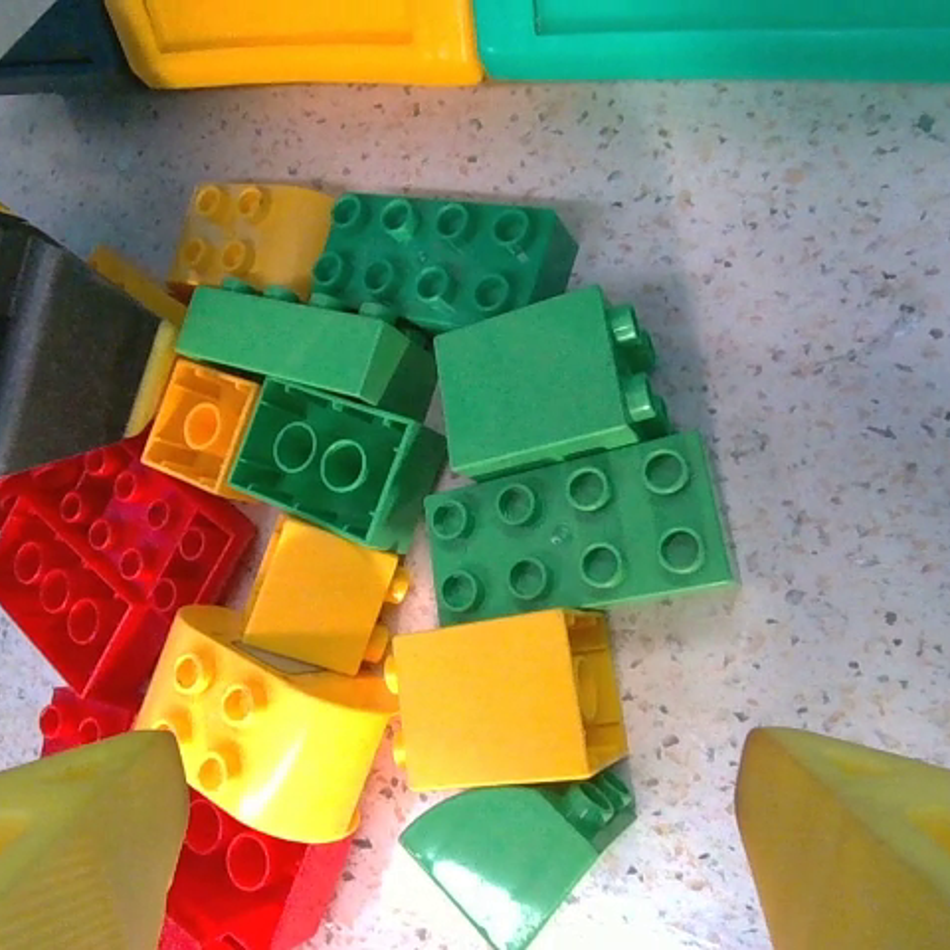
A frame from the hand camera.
Question: Which side of the green brick at 448,266 would I tap, left or right as seen in the image, to move it closer to the red lego at 109,545?
1. left 2. right
Answer: 2

Question: Suppose a camera move to centre the red lego at 109,545 is too large. Which side of centre will the red lego at 109,545 end up on, right or left?
1. right 2. left
Answer: 1

Question: If objects in the photo were listed from top to bottom, which of the red lego at 109,545 or the green brick at 448,266 would come later?
1. the green brick 2. the red lego
Answer: 2

